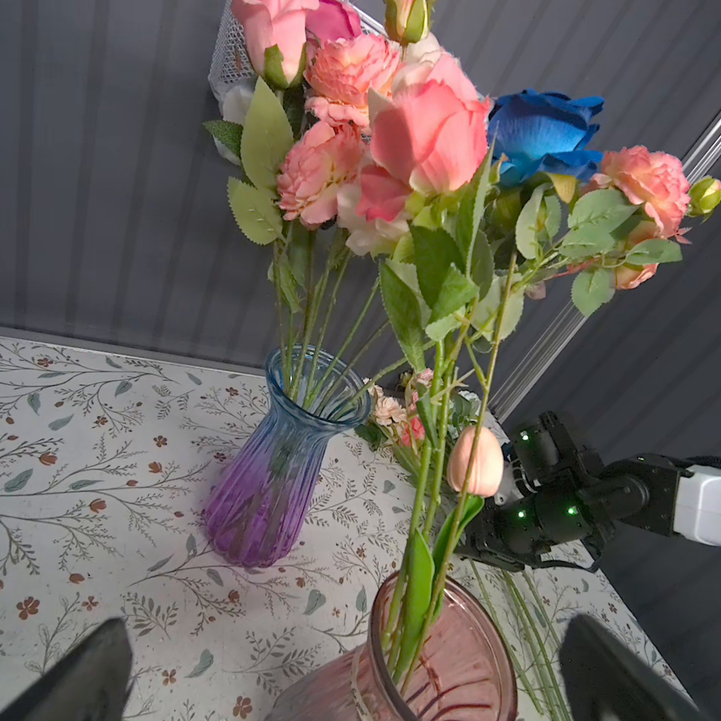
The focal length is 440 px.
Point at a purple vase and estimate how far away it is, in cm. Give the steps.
Location: (261, 500)
Opposite edges: (245, 565), (331, 355)
Size in pixels = sqrt((331 - 245)^2 + (565 - 355)^2) = 227 px
True size ≈ 22.2 cm
Distance = focal length * true size / size in pixels = 440 * 22.2 / 227 = 43.0 cm
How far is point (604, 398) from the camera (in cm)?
85.7
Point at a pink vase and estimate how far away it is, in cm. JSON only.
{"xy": [451, 703], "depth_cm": 28.3}
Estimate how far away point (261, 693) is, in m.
0.399
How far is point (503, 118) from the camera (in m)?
0.235
